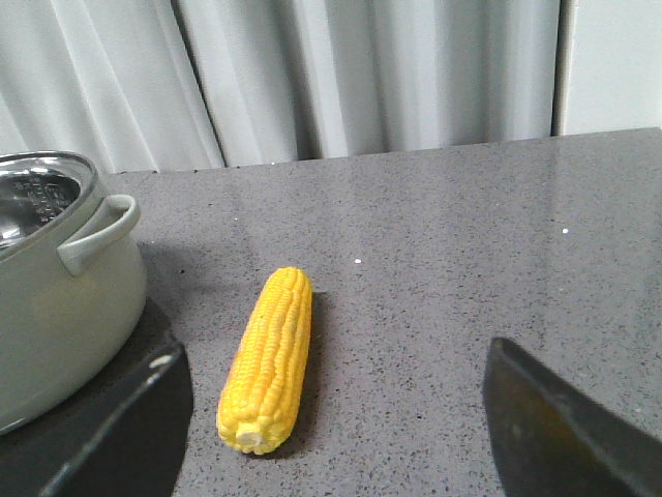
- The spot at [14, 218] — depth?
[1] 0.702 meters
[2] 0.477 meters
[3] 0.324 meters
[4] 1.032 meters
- 2
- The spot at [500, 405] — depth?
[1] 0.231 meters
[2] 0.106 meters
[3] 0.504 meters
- 2
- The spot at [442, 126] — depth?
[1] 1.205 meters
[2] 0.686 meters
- 2
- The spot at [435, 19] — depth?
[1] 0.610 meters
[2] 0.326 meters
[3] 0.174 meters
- 1
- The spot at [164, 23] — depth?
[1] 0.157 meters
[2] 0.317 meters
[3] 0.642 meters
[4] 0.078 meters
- 3
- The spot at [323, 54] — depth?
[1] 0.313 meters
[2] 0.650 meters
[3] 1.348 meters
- 2
